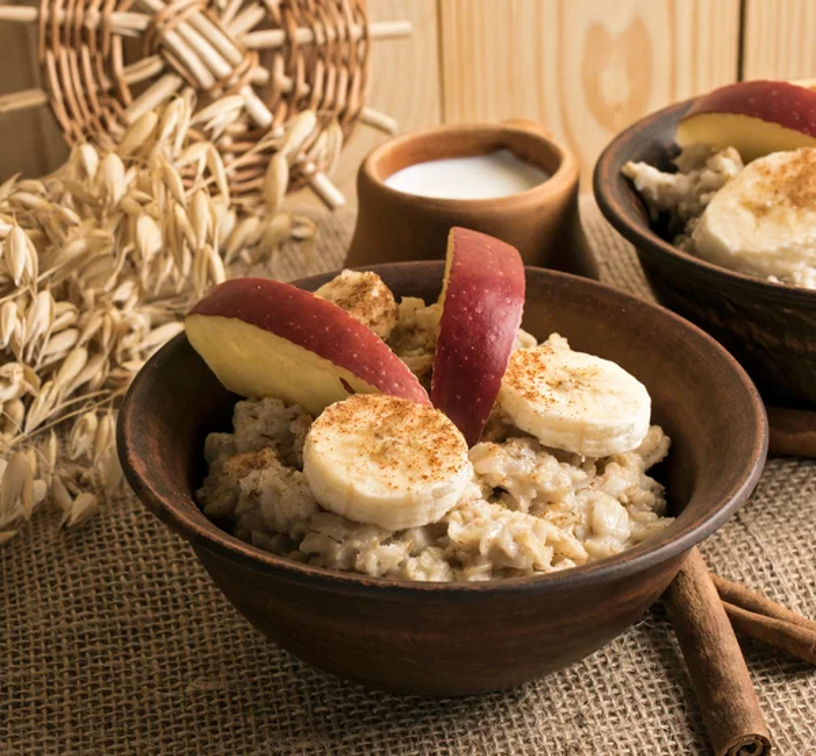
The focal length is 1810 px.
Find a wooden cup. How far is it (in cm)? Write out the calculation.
Location: (495, 218)
Endpoints: (359, 199), (577, 201)
Size in pixels = sqrt((577 - 359)^2 + (201 - 199)^2) = 218 px
Real size: about 6.0 cm
Depth = focal length * real size / size in pixels = 1810 * 6.0 / 218 = 49.8 cm
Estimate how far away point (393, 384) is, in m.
0.38
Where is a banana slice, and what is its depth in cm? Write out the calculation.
Location: (385, 461)
Endpoints: (303, 448), (471, 476)
Size in pixels = sqrt((471 - 303)^2 + (476 - 448)^2) = 170 px
Real size: about 3.4 cm
Depth = focal length * real size / size in pixels = 1810 * 3.4 / 170 = 36.2 cm
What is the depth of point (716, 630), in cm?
39.4
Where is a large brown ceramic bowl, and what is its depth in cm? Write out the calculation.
Location: (467, 611)
Endpoints: (195, 551), (760, 458)
Size in pixels = sqrt((760 - 195)^2 + (551 - 458)^2) = 573 px
Real size: about 11.5 cm
Depth = focal length * real size / size in pixels = 1810 * 11.5 / 573 = 36.3 cm
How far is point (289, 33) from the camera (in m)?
0.59
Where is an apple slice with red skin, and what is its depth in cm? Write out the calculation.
Location: (291, 347)
Endpoints: (188, 314), (425, 390)
Size in pixels = sqrt((425 - 188)^2 + (390 - 314)^2) = 249 px
Real size: about 5.4 cm
Depth = focal length * real size / size in pixels = 1810 * 5.4 / 249 = 39.3 cm
